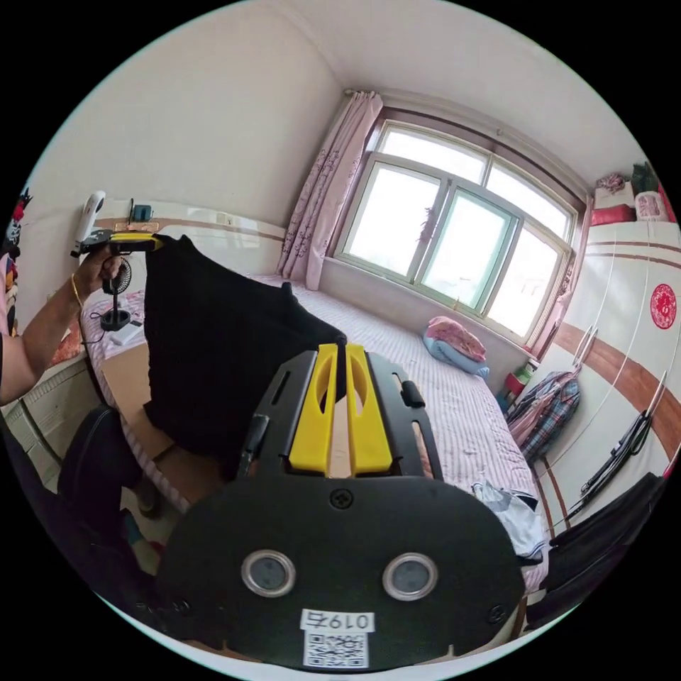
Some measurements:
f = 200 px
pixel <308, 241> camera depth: 227cm
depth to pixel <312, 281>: 240cm
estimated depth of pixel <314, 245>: 225cm
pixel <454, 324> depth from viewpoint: 185cm
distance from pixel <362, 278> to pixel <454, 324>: 122cm
